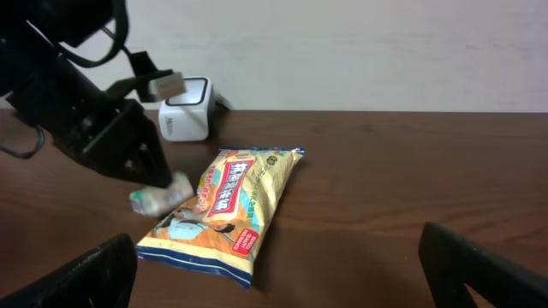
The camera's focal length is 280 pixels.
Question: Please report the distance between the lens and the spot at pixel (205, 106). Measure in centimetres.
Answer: Estimated at 47.8 cm.

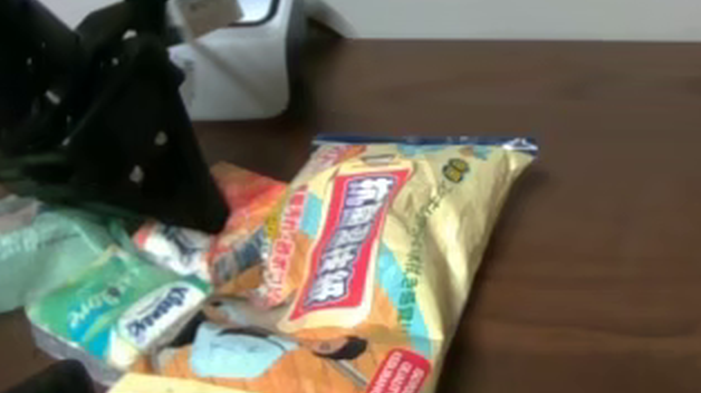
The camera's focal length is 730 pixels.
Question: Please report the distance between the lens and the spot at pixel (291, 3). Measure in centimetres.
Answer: Estimated at 50.1 cm.

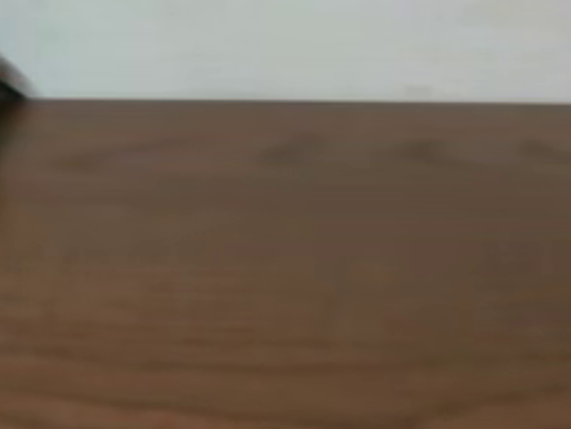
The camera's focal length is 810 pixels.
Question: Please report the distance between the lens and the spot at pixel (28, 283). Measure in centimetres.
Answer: Estimated at 40.2 cm.

